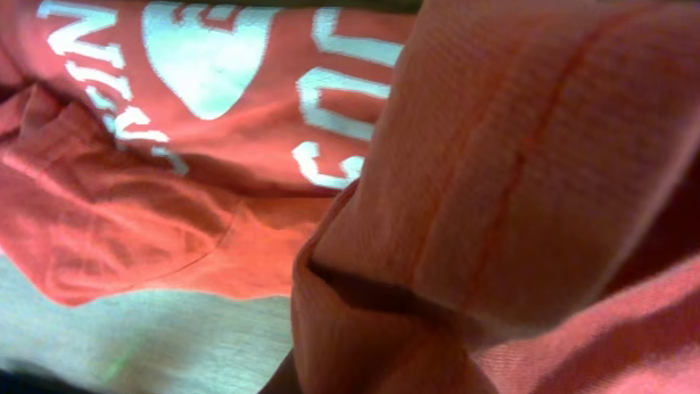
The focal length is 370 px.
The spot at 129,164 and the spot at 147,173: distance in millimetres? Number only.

14

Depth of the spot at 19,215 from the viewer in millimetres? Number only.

208

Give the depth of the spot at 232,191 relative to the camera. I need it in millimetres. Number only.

184

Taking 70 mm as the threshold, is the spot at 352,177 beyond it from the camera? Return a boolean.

true

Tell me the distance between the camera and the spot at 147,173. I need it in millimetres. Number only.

189

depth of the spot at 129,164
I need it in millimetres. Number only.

193

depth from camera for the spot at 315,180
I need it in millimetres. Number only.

170

